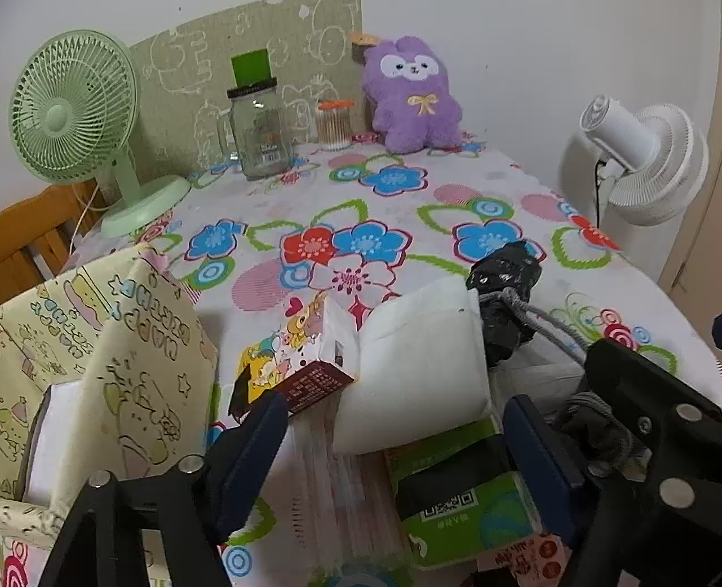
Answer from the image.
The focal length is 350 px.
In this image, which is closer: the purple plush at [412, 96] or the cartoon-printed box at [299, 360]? cartoon-printed box
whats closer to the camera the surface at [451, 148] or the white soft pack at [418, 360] white soft pack at [418, 360]
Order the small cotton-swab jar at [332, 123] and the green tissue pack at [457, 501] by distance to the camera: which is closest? green tissue pack
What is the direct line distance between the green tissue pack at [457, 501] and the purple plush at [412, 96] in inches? 19.2
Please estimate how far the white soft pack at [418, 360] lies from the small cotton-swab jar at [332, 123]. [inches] 18.1
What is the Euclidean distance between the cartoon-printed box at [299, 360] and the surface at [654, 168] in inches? 27.4
